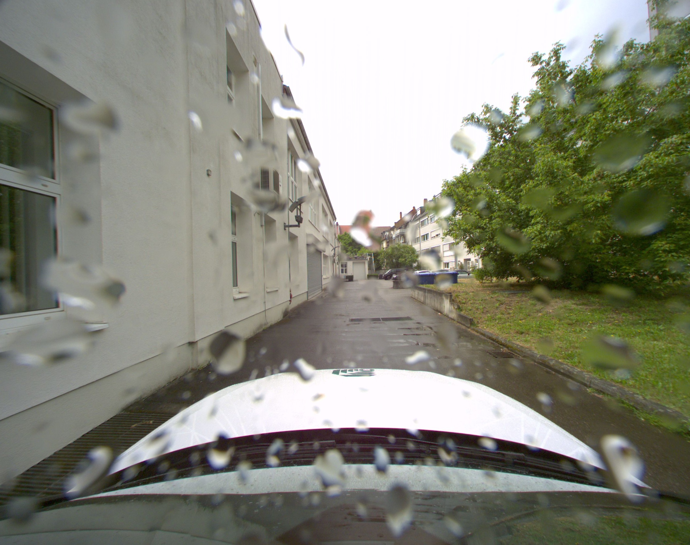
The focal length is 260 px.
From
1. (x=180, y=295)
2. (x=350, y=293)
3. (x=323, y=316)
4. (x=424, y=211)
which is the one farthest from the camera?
(x=350, y=293)

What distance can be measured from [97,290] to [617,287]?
10.8 m

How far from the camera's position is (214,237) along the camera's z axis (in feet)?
15.3

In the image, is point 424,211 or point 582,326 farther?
point 424,211

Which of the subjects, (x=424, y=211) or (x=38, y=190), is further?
(x=424, y=211)

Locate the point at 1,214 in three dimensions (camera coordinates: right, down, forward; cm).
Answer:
(-300, -48, 222)

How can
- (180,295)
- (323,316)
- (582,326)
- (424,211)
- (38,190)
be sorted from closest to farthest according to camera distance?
(38,190) → (180,295) → (582,326) → (323,316) → (424,211)

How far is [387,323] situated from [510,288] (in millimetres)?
5059

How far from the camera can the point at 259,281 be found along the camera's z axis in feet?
23.2

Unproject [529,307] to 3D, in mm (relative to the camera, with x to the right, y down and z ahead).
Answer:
(4794, 960, 6910)

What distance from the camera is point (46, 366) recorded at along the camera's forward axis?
2.18 metres

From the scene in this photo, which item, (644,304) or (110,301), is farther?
(644,304)

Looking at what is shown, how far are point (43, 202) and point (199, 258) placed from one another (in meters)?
1.85

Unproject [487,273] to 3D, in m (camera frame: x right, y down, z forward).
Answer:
(5.79, 0.13, 10.89)

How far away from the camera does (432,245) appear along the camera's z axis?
5004cm

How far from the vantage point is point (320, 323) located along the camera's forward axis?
839 cm

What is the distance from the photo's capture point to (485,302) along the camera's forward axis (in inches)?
309

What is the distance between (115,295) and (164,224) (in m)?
1.18

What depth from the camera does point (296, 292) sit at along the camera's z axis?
1201 cm

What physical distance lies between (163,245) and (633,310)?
925 cm

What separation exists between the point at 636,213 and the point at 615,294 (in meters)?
2.45

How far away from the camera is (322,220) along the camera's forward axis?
24.3 metres

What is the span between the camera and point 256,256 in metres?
6.86
